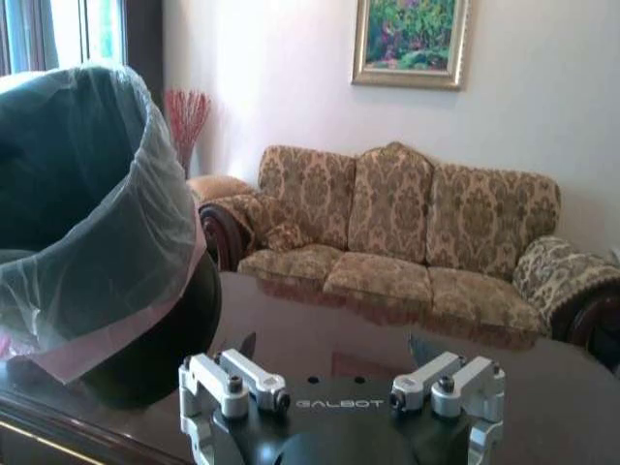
Q: The point at (375, 151): more than 100 cm from the lens or not?
A) Yes
B) No
A: A
Q: Which is at a greater distance from the camera, the point at (542, 153) or the point at (524, 387)?
A) the point at (524, 387)
B) the point at (542, 153)
A: B
Q: The point at (578, 327) vs the point at (581, 40), which is nearer the lens?
A) the point at (578, 327)
B) the point at (581, 40)
A: A
Q: The point at (356, 42) is less than 400 cm from camera, true?
A) Yes
B) No
A: A
Q: What's the camera depth reading for the point at (241, 204)?
A) 204 cm
B) 770 cm
C) 396 cm
D) 1496 cm
A: A
Q: Please give distance of the point at (356, 42) from the point at (524, 387).
A) 321 cm
B) 213 cm
A: B
Q: need distance the point at (581, 40) to the point at (241, 204)
A) 479 cm
B) 236 cm
C) 116 cm
A: B
